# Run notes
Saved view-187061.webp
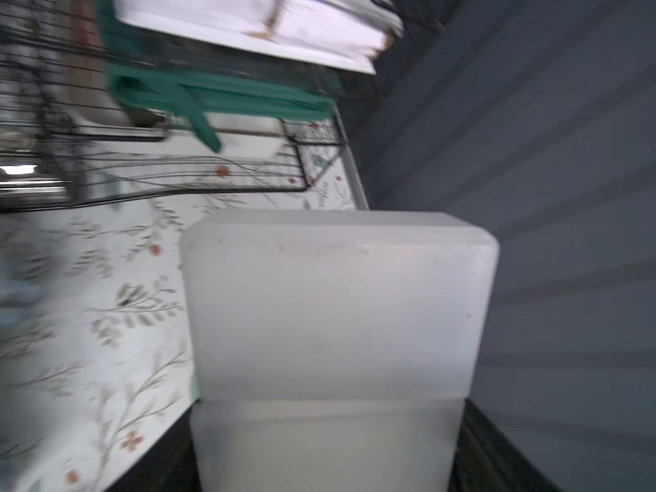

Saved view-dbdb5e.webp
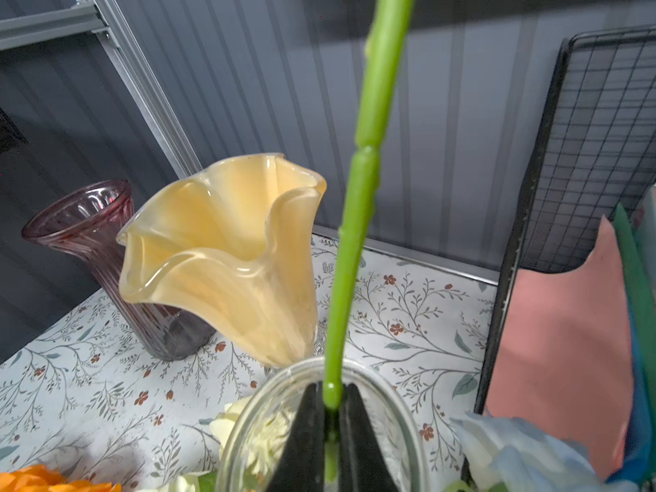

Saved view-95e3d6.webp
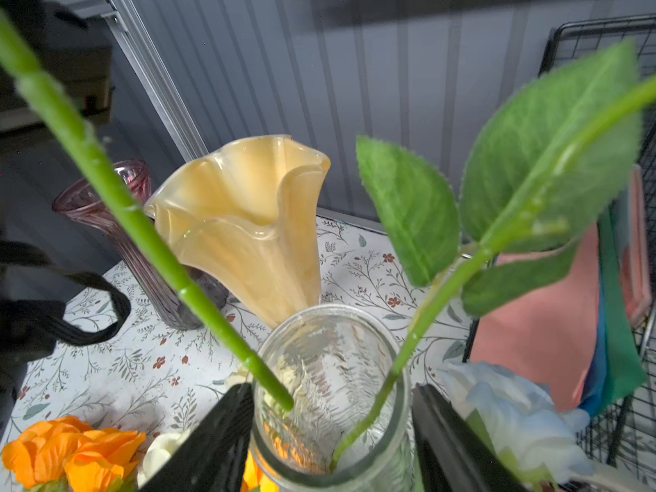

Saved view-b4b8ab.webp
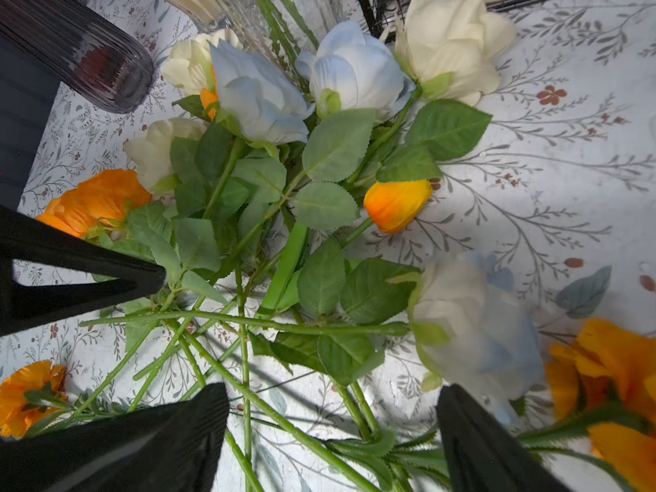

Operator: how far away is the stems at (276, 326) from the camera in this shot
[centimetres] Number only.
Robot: 19.2
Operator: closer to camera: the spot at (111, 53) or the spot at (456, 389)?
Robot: spot at (456, 389)
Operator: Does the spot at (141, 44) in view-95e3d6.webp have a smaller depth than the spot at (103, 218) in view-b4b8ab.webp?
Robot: no
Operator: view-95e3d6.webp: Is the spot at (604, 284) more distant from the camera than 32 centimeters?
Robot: no
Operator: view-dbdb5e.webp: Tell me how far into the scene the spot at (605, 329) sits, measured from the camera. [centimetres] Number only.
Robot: 22.3
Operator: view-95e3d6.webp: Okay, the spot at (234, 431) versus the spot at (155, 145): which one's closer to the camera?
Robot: spot at (234, 431)
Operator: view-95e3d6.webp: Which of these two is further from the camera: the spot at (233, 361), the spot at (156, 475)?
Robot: spot at (233, 361)
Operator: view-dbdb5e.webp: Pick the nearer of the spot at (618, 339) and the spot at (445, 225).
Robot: spot at (618, 339)
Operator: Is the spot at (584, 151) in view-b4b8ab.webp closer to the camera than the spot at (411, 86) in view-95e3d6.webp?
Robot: yes
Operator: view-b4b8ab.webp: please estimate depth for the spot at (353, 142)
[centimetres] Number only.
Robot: 18.5
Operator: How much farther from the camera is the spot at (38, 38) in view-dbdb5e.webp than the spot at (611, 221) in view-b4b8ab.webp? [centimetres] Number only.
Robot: 28.4
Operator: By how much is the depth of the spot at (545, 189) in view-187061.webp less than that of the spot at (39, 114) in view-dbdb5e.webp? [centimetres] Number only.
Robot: 25.6
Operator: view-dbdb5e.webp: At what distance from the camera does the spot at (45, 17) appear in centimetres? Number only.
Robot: 43.7
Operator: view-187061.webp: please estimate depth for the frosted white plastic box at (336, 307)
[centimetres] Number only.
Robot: 5.8
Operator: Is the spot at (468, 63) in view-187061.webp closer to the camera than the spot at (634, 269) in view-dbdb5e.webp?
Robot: no
